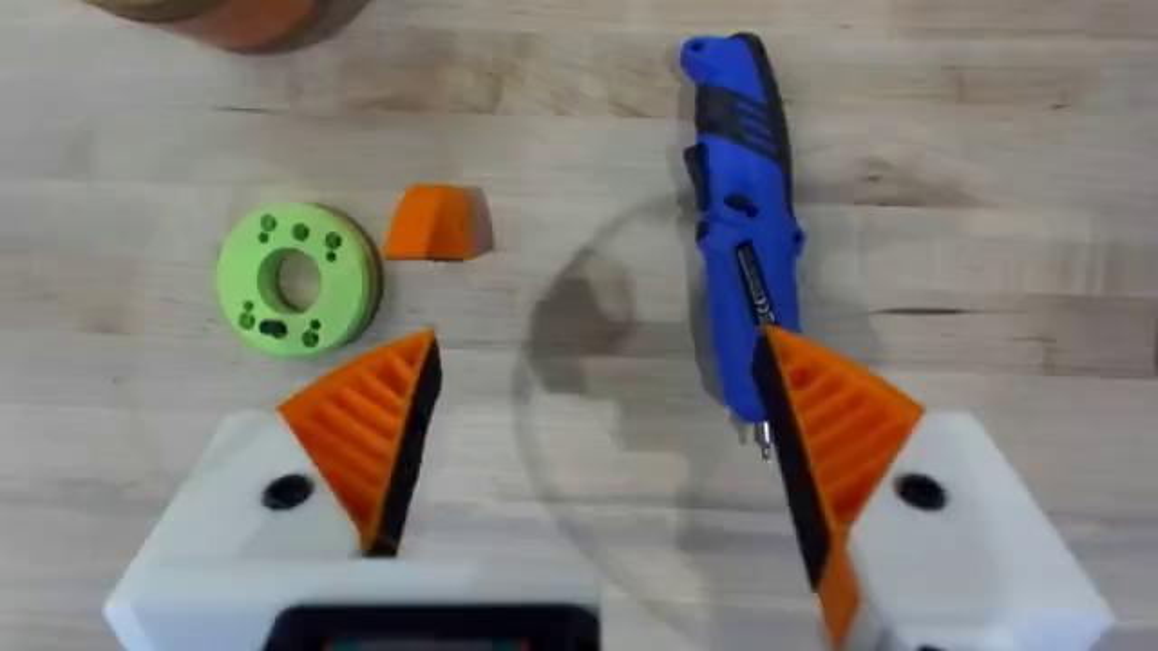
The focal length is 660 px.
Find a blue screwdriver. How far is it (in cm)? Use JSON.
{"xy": [740, 217], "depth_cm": 33.6}
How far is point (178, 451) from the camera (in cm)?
40.7
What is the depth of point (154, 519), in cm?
41.3
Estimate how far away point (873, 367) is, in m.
0.378
